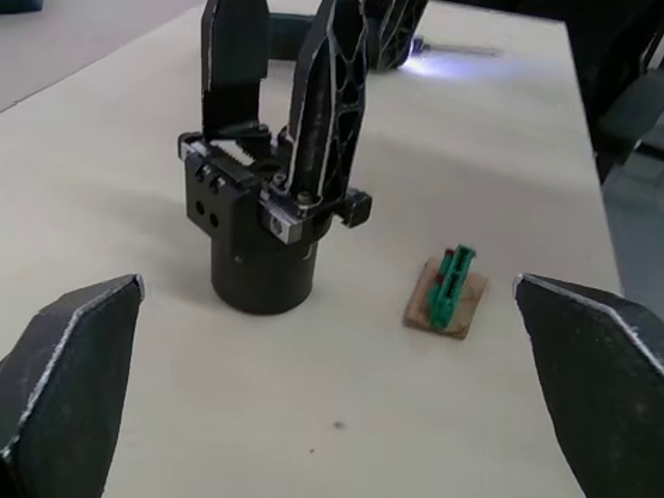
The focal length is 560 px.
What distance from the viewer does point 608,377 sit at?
0.08 meters

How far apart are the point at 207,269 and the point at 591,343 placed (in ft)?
0.66

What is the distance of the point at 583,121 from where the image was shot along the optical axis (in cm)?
43.1

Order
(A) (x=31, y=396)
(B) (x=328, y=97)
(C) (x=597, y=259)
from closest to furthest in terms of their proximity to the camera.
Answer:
(A) (x=31, y=396)
(B) (x=328, y=97)
(C) (x=597, y=259)

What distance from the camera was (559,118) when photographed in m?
0.43

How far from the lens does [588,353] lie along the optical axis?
0.08 m

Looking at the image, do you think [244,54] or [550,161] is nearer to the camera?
[244,54]

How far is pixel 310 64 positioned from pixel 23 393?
0.478 ft

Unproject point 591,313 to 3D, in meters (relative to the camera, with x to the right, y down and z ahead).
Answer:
(0.037, 0.009, 0.081)

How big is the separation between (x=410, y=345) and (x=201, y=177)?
10.8 cm

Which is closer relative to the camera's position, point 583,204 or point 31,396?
point 31,396

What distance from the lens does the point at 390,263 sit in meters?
0.27

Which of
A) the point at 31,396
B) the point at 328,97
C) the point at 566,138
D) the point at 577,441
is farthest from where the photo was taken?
the point at 566,138

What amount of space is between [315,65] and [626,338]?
135 mm

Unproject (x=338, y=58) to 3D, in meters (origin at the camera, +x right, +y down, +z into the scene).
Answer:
(0.002, -0.062, 0.181)

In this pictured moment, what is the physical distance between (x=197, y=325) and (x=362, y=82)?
0.386 ft

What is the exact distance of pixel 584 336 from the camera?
0.269 feet

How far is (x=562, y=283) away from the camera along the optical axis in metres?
0.09

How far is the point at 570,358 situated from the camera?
0.08 m

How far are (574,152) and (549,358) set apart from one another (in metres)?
0.34

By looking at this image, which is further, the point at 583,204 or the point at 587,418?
the point at 583,204

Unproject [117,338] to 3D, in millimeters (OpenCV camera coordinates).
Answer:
(-33, 14, 82)

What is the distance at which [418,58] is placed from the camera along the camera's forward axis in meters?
0.51
